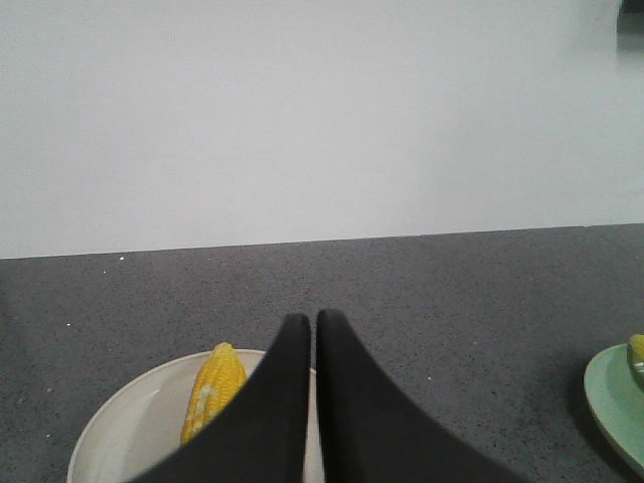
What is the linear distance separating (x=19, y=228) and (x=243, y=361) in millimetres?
379

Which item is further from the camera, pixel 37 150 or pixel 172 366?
pixel 37 150

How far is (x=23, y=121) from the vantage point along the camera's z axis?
0.575 meters

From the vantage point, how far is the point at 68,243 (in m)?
0.646

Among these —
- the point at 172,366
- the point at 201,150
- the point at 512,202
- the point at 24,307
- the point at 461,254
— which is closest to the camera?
the point at 172,366

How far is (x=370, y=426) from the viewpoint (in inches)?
2.63

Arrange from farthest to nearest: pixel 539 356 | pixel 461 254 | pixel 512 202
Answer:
1. pixel 512 202
2. pixel 461 254
3. pixel 539 356

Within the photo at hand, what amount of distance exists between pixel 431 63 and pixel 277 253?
31.5cm

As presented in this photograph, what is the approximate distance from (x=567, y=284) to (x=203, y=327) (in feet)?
1.440

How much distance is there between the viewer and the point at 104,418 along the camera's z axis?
0.369 m

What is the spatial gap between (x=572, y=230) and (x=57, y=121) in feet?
2.396

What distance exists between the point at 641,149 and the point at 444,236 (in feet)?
1.082

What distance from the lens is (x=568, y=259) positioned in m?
0.676

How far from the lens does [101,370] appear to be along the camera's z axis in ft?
1.467

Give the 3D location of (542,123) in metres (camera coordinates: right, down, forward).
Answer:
(0.326, -0.142, 0.699)

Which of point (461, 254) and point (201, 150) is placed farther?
point (461, 254)

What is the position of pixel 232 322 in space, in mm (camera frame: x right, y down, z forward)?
(-81, 102, 519)

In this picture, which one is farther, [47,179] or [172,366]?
[47,179]

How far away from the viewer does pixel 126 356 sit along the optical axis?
1.524ft

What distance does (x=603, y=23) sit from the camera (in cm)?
65.4

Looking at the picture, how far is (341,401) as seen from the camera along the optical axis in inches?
2.97

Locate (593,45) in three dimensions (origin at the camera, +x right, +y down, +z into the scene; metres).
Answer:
(0.377, -0.239, 0.665)

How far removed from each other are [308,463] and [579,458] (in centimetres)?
20.2
